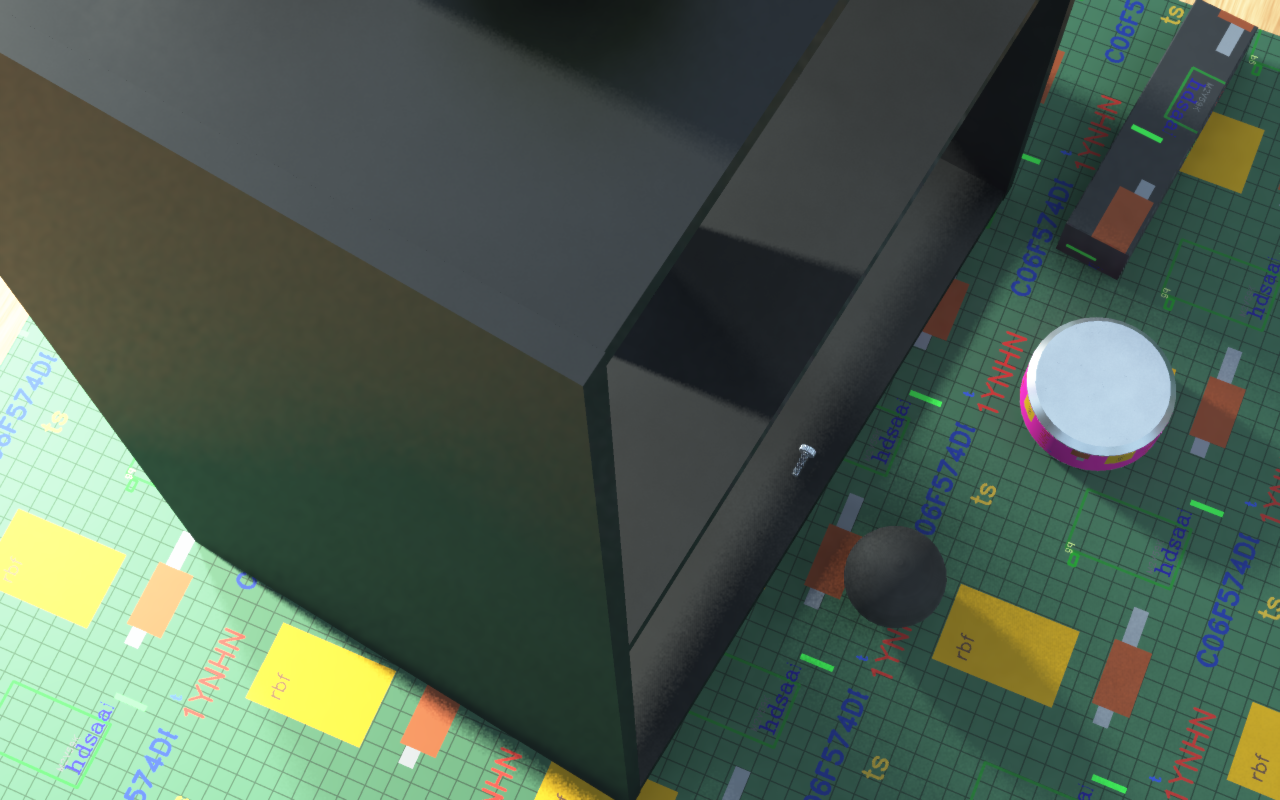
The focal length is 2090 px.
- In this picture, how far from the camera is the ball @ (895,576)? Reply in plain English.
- The ball @ (895,576) sits about 1.13 meters away.
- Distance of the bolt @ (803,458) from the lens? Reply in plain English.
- The camera is 1.20 meters from the bolt @ (803,458).
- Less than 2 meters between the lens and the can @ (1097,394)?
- Yep.
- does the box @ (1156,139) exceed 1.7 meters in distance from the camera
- Nope.
